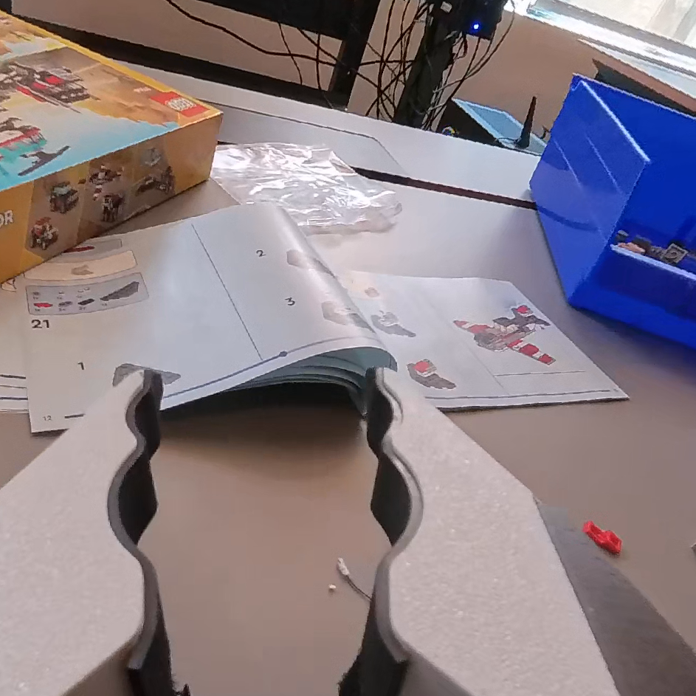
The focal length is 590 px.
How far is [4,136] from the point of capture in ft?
0.935

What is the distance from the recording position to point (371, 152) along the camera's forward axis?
2.020 ft

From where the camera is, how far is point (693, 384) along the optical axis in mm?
444

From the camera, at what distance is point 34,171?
0.880 ft

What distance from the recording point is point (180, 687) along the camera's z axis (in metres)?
0.154

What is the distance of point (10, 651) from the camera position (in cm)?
6.0

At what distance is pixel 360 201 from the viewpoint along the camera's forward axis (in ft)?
1.586

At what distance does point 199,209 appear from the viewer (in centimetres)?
40.1

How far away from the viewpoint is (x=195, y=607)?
175 mm
